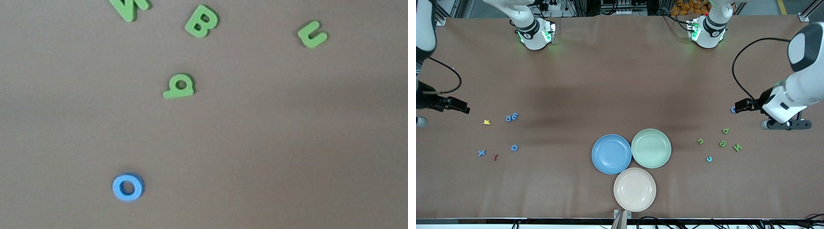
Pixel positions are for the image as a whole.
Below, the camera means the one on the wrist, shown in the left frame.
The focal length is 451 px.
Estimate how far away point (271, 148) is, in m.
0.498
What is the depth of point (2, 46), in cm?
46.4
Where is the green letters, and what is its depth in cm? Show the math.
Location: (203, 21)
Edge pixels: (189, 33), (212, 11)
Size in the image = √((212 − 189)² + (33 − 11)²) = 32 px
Actual size ≈ 3.2 cm
Distance from the camera = focal length × actual size ÷ size in the image = 451 × 3.2 ÷ 32 = 45.1 cm
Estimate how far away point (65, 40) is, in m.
0.464
